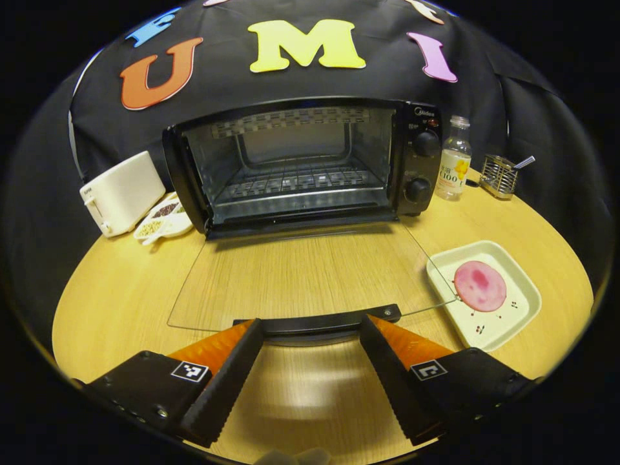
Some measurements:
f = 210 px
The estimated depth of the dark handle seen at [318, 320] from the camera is 5.9 inches.
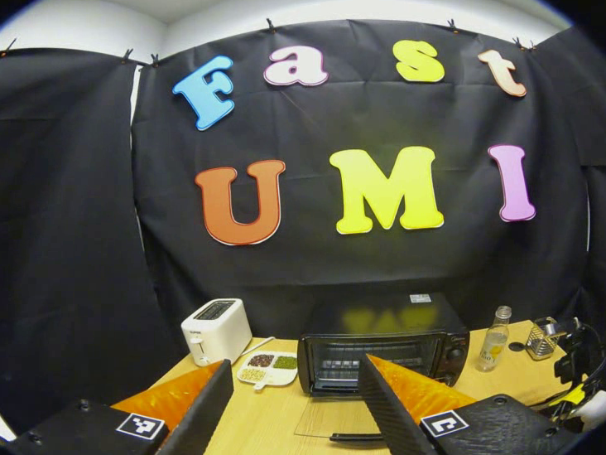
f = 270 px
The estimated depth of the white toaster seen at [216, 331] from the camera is 21.4 inches.
